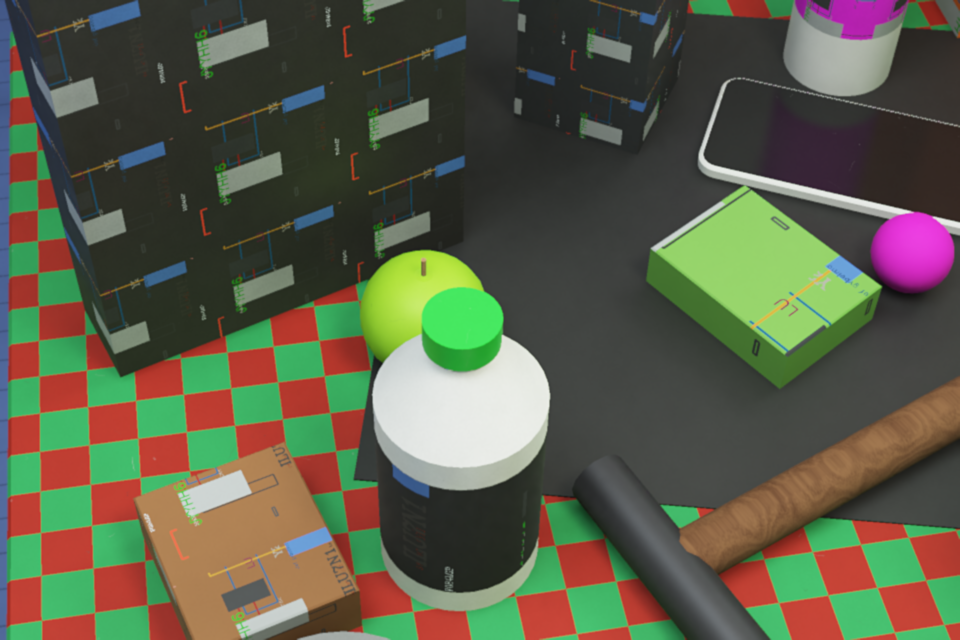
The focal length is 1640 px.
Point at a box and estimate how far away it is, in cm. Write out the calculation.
Pixel: (762, 285)
Endpoints: (688, 223), (838, 343)
Size in the image = √((838 − 688)² + (343 − 223)²) = 192 px
Real size ≈ 9.4 cm
Distance from the camera = focal length × real size ÷ size in the image = 1640 × 9.4 ÷ 192 = 80.3 cm
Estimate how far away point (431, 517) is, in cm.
64.5
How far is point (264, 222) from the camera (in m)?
0.75
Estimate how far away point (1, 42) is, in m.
1.85
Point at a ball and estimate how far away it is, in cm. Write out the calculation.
Pixel: (912, 252)
Endpoints: (912, 212), (912, 292)
Size in the image = 292 − 212 = 80 px
Real size ≈ 3.9 cm
Distance from the camera = focal length × real size ÷ size in the image = 1640 × 3.9 ÷ 80 = 80.0 cm
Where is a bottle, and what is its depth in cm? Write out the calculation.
Pixel: (460, 455)
Endpoints: (375, 449), (545, 449)
Size in the image = 545 − 375 = 170 px
Real size ≈ 6.6 cm
Distance from the camera = focal length × real size ÷ size in the image = 1640 × 6.6 ÷ 170 = 63.7 cm
